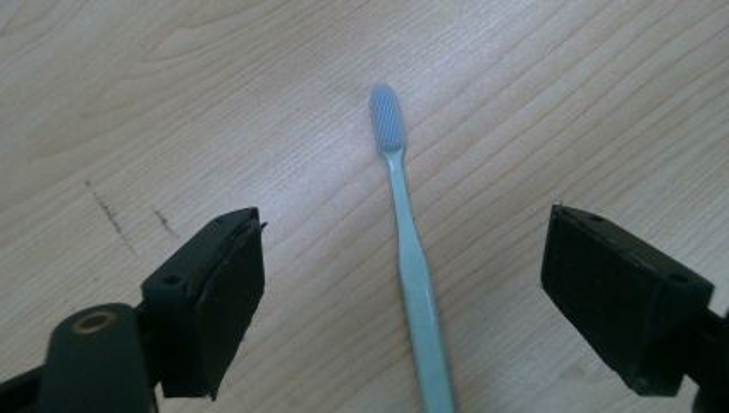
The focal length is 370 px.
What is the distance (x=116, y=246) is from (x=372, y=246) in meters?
0.122

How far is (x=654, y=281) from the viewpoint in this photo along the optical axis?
6.5 cm

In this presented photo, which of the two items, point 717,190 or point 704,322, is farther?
point 717,190

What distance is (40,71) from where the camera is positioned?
0.177 meters

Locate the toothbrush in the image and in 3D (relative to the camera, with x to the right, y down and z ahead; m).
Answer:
(411,258), at (0.020, 0.022, 0.161)

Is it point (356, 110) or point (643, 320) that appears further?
point (356, 110)

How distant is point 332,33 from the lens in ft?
0.541

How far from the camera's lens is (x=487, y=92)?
160mm

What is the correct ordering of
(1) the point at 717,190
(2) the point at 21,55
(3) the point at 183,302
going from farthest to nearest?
(2) the point at 21,55 → (1) the point at 717,190 → (3) the point at 183,302

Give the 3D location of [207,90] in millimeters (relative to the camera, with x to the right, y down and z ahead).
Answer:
(-72, -53, 170)

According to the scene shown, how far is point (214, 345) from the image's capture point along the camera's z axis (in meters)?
0.071

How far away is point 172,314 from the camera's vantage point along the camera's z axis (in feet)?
0.210

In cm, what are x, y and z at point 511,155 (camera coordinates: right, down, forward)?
(6.3, -2.2, 16.0)

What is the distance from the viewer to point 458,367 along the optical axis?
0.165 m

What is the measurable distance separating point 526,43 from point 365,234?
0.352ft

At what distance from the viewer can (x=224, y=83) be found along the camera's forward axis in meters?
0.170

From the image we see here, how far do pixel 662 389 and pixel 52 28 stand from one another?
0.852 feet

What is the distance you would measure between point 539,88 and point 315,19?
0.102 meters
